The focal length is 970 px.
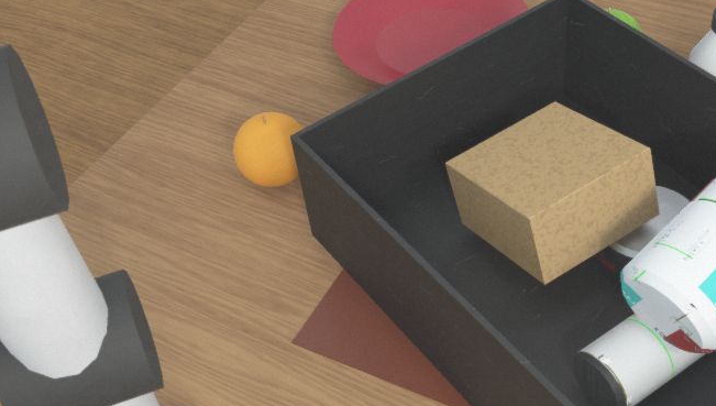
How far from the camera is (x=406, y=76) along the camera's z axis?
0.830m

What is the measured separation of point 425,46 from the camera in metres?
1.046

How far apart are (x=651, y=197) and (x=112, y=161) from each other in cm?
52.7

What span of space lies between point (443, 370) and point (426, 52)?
409mm

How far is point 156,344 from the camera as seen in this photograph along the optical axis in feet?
2.671

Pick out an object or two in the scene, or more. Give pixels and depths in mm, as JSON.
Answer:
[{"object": "box", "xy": [554, 189], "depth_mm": 735}, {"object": "plate", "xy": [418, 20], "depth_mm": 1081}]

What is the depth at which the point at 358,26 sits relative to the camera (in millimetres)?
1070

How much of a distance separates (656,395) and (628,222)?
136 millimetres

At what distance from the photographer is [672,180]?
0.869 meters

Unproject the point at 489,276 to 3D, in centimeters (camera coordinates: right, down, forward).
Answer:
(11.1, 6.2, 81.8)

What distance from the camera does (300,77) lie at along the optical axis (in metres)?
1.043

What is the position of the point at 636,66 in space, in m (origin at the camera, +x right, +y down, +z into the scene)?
(0.243, -0.119, 0.854)

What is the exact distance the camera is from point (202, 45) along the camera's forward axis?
2.474 meters

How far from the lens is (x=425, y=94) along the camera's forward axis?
0.852 meters
